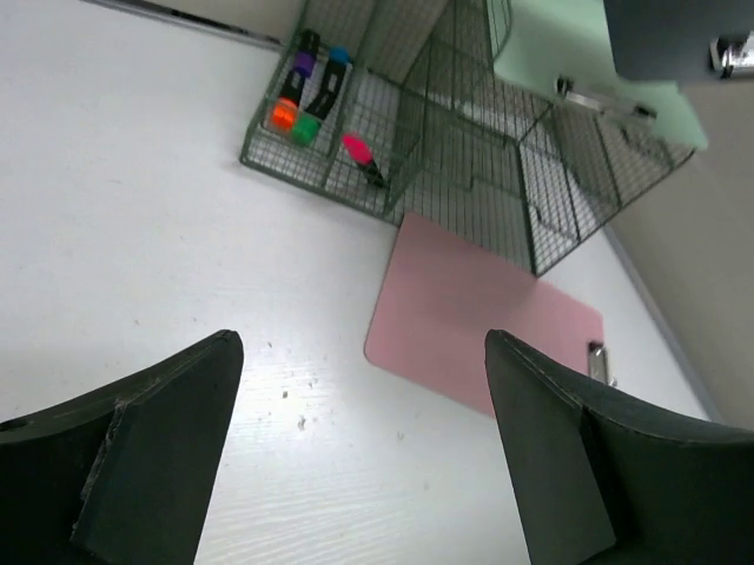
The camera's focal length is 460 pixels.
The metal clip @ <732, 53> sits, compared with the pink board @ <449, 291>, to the right in the photo.
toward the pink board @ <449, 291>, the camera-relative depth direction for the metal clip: farther
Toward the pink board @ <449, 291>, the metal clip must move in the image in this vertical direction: down.
